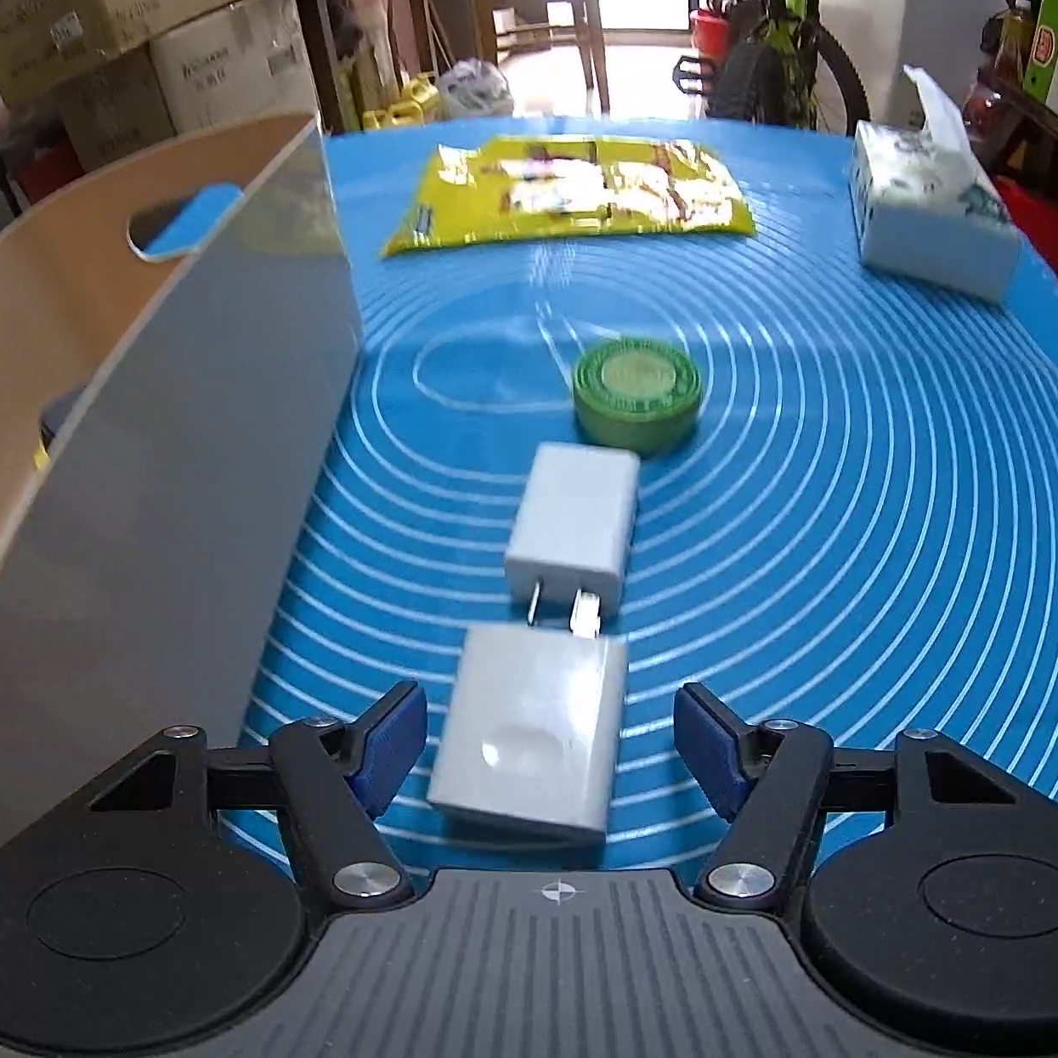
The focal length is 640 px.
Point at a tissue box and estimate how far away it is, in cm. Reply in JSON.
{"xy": [932, 209], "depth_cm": 25.6}
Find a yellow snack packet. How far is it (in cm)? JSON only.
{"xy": [562, 191], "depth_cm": 34.9}
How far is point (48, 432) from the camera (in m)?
0.138
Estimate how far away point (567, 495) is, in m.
0.197
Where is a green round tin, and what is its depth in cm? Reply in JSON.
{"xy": [637, 389], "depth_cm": 22.7}
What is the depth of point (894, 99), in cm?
97.7
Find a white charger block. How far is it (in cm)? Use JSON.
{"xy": [533, 738], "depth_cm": 15.1}
